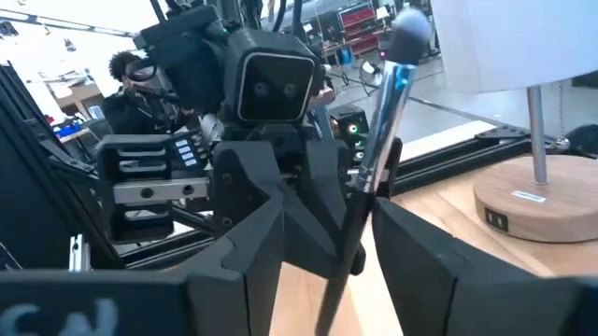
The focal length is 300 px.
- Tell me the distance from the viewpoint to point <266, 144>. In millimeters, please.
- Close to 164 mm.
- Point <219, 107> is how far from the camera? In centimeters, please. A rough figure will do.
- Approximately 24 cm.
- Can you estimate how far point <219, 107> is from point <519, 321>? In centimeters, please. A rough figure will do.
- 22 cm or so.
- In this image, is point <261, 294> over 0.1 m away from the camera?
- nope
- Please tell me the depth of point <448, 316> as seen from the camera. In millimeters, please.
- Around 63 mm.
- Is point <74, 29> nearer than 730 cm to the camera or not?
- yep
